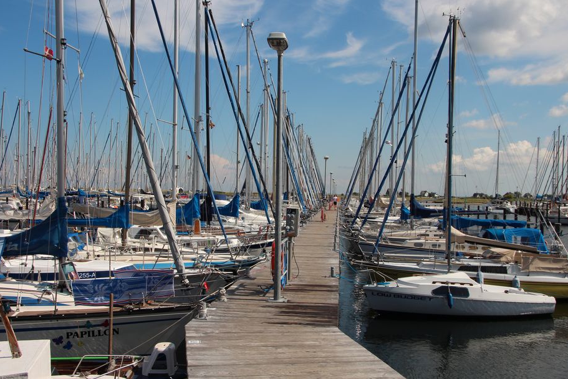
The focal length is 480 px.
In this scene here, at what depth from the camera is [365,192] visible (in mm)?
29952

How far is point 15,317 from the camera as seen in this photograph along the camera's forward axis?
1079 cm

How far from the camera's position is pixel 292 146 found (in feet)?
143

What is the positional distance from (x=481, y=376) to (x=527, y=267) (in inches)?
345

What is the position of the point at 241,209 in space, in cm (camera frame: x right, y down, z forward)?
(-331, 153, 3735)

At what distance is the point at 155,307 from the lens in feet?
37.9

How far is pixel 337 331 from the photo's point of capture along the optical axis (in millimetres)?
8704

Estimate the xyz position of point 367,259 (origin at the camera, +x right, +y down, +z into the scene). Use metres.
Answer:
(4.68, 3.90, 26.90)

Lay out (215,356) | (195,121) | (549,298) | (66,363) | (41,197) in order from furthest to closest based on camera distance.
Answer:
(41,197), (195,121), (549,298), (66,363), (215,356)

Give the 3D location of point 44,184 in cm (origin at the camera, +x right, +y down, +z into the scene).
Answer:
(-2434, -54, 4845)

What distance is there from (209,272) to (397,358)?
638 cm

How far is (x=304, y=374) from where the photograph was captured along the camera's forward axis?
255 inches

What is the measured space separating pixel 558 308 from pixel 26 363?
67.9ft

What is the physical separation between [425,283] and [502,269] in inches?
205

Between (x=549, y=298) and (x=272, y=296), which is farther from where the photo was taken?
(x=549, y=298)

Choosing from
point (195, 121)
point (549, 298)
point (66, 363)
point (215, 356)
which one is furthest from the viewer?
point (195, 121)

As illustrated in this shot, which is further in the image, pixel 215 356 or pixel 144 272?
pixel 144 272

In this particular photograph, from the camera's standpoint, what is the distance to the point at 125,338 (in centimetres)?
1133

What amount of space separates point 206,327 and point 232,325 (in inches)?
19.3

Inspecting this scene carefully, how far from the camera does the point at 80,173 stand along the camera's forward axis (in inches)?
2091

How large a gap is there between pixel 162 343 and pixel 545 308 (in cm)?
1461

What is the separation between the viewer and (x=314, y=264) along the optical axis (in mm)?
16393
